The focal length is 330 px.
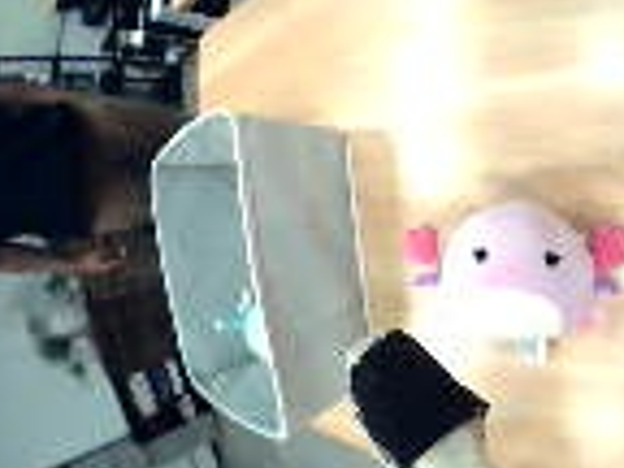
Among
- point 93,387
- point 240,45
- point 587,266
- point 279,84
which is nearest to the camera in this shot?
point 587,266

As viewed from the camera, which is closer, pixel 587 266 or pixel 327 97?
pixel 587 266

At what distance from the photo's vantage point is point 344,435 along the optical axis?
1.552ft

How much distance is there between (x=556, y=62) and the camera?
21.6 cm

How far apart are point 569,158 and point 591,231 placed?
6.8cm

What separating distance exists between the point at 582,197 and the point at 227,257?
1.548ft

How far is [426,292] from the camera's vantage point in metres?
0.342

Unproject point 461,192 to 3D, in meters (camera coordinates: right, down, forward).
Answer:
(0.147, -0.043, 0.300)

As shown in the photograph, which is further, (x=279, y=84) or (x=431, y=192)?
(x=279, y=84)

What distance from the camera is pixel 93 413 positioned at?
1967mm

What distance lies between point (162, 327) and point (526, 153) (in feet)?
8.315

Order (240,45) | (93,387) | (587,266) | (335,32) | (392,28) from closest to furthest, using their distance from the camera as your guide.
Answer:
(587,266) < (392,28) < (335,32) < (240,45) < (93,387)

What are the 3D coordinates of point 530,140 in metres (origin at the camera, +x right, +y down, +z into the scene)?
(0.192, -0.088, 0.246)

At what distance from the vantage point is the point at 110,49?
2.047 m

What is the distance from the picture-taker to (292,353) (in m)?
0.311

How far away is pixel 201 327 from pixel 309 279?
0.782 ft

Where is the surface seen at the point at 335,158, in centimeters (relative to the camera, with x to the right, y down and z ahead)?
(2.6, -8.9, 37.5)

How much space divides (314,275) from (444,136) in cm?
19.6

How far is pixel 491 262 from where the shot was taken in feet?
0.675

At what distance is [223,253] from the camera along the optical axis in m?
0.509

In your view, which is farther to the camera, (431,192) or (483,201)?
(431,192)

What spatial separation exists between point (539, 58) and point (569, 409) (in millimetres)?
346

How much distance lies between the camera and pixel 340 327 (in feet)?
1.189
